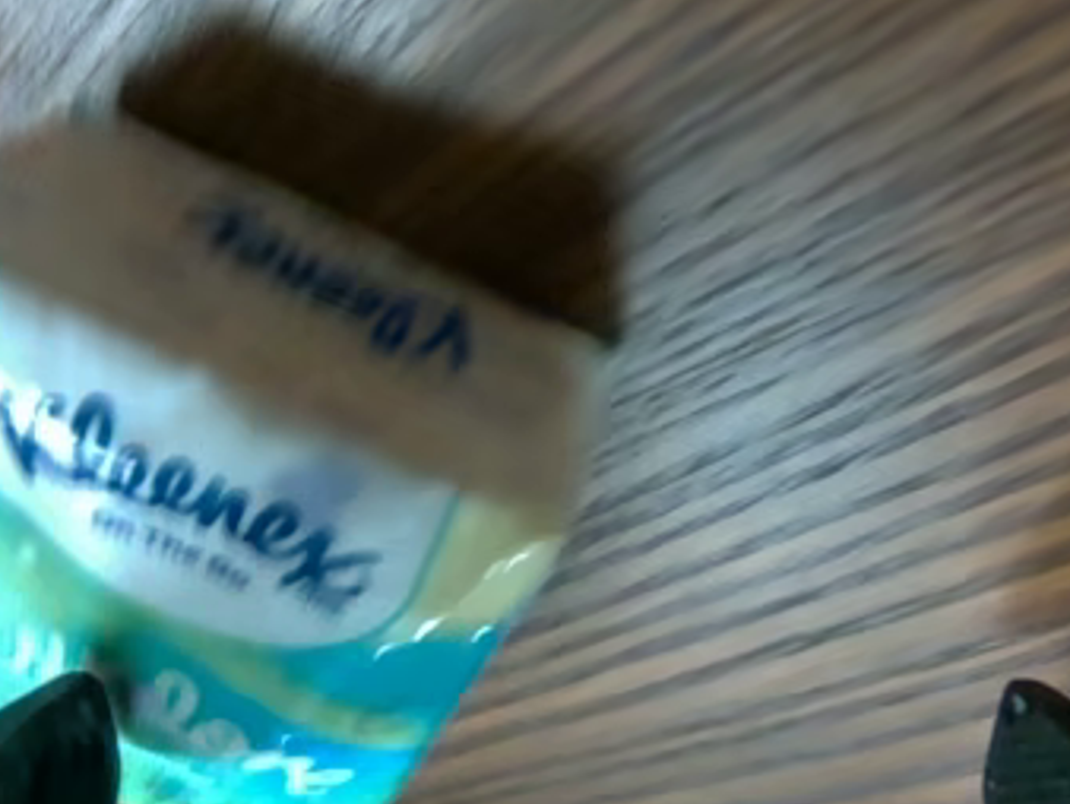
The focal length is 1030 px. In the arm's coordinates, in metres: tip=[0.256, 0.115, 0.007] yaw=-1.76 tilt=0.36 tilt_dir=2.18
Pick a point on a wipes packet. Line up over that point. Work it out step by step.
Wipes packet: pixel (254, 428)
Where the gripper would land: (595, 571)
Error right in the picture ≈ -0.018 m
Error up in the picture ≈ 0.040 m
Picture right, in the arm's axes = (cos(yaw), sin(yaw)) = (cos(-1.76), sin(-1.76)) = (-0.188, -0.982)
Picture up, in the arm's axes = (-sin(yaw), cos(yaw)) = (0.982, -0.188)
Move = error right · picture right + error up · picture up = -0.018 · (-0.188, -0.982) + 0.040 · (0.982, -0.188) = (0.043, 0.010) m
New position = tip + move = (0.256, 0.115) + (0.043, 0.010) = (0.299, 0.125) m
Distance to move = √(0.043² + 0.010²) = 0.044 m
Lined up before moving (within 0.02 m)? 0.044 ≥ 0.02, so no
